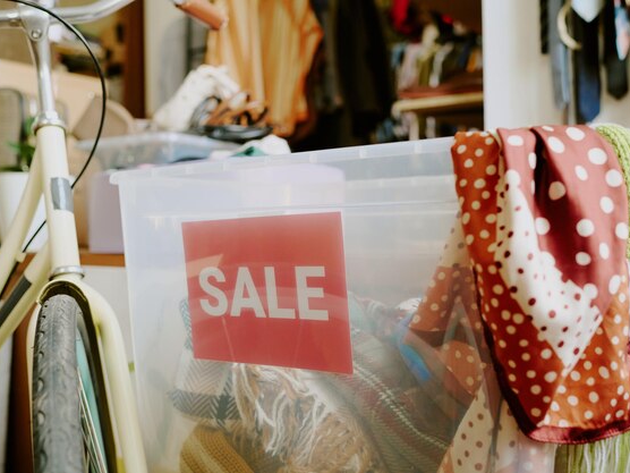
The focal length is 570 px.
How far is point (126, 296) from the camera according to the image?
3.29ft

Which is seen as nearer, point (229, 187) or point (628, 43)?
point (229, 187)

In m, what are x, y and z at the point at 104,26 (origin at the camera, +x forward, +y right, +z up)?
(2.69, -0.98, 0.98)

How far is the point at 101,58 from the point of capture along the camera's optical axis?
2.56 meters

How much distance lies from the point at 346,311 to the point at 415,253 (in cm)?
9

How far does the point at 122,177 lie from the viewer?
70 cm

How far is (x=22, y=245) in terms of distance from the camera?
2.45 feet

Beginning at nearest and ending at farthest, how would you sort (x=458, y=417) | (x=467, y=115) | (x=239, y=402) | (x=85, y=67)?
(x=458, y=417), (x=239, y=402), (x=467, y=115), (x=85, y=67)

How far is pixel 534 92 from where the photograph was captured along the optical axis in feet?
4.02

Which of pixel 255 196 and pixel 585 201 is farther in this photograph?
pixel 255 196

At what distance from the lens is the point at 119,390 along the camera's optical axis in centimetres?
56

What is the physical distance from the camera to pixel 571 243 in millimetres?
436

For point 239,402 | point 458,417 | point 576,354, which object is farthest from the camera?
point 239,402

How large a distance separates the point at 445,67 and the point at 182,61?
102 centimetres

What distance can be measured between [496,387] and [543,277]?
0.11 meters

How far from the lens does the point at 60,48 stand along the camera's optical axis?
7.95 feet

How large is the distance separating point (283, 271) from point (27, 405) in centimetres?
75

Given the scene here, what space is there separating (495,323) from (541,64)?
950 mm

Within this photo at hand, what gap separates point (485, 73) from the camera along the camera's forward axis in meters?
1.25

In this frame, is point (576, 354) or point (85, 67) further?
point (85, 67)

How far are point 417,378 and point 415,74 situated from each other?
163 cm

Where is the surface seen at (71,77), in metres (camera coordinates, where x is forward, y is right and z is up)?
(1.94, -0.82, 0.53)

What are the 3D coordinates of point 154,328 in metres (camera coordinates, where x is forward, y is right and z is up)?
(0.70, -0.20, -0.11)
